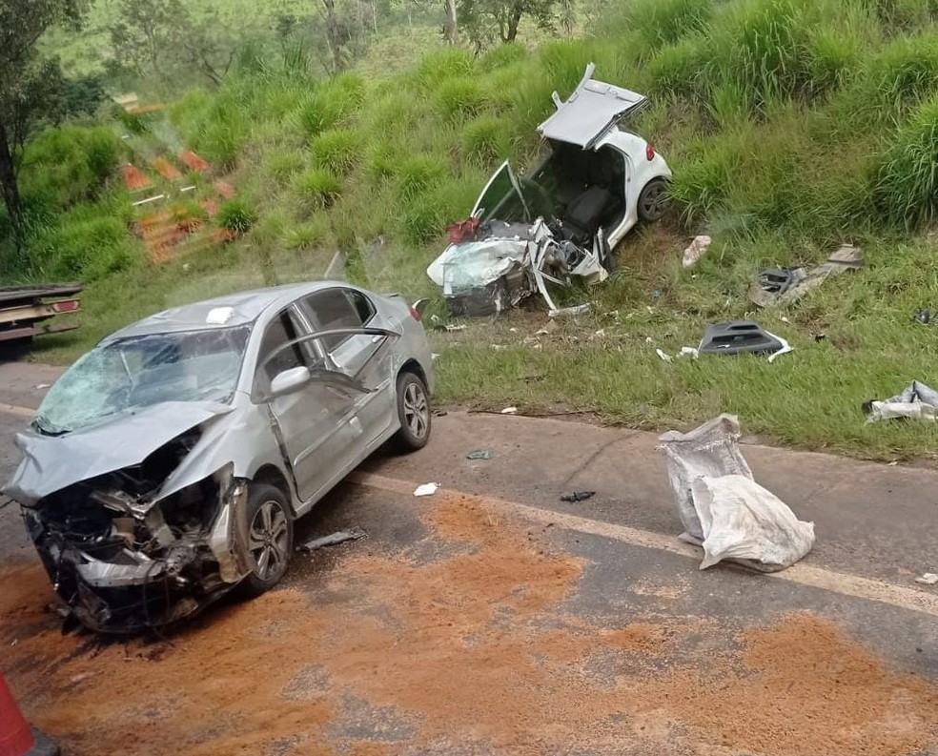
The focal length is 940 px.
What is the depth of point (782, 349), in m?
8.16
